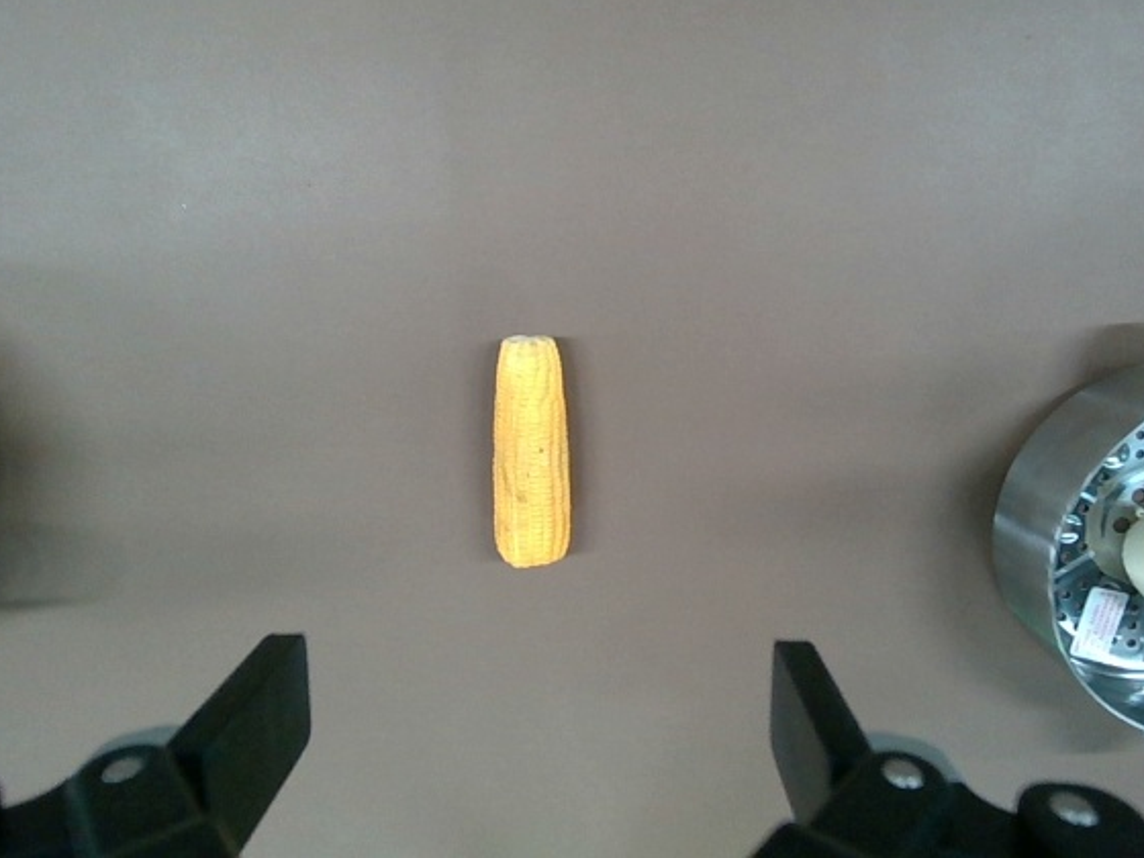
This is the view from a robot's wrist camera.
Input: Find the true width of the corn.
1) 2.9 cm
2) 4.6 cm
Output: 2) 4.6 cm
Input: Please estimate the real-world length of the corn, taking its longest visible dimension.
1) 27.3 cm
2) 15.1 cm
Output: 2) 15.1 cm
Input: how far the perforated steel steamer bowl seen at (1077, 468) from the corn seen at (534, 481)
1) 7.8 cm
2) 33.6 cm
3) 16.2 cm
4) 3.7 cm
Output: 2) 33.6 cm
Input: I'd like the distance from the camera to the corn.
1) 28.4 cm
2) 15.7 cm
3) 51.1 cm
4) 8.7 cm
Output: 3) 51.1 cm
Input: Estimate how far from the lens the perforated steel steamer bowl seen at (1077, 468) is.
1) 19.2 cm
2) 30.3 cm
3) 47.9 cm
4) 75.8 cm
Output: 3) 47.9 cm
